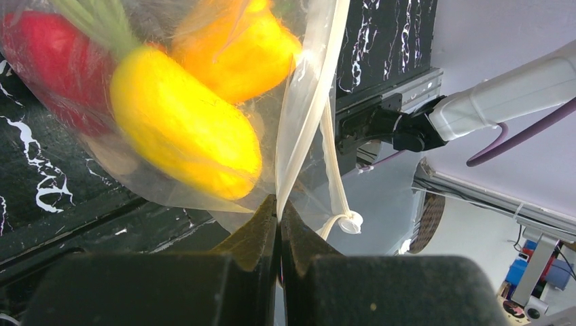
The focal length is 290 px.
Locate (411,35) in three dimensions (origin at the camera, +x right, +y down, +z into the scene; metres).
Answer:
(0.257, -0.260, 0.582)

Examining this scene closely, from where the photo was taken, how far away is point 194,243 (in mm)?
389

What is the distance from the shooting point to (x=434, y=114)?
0.45 metres

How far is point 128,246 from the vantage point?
0.33 meters

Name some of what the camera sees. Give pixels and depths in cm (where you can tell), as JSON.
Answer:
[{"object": "pale zipper", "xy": [331, 156]}, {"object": "yellow pepper", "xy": [183, 128], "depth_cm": 17.1}, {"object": "orange pepper", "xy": [238, 47], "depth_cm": 19.1}]

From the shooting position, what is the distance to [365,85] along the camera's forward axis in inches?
20.96

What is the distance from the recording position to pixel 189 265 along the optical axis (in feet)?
0.11

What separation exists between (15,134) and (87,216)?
0.10 meters

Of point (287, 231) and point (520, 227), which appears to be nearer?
point (287, 231)

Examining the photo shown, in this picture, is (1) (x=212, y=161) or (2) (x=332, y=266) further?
(1) (x=212, y=161)

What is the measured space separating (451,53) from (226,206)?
2.328ft

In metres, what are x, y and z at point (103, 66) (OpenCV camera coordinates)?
(-0.121, -0.067, 0.196)

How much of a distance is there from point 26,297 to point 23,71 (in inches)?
8.27

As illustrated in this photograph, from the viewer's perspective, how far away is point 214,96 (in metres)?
0.20

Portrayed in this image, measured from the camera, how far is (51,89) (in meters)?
0.21

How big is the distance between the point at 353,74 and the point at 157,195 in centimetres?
36.5

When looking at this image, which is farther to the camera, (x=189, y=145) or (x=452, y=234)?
(x=452, y=234)

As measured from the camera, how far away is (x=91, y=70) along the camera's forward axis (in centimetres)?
19.8
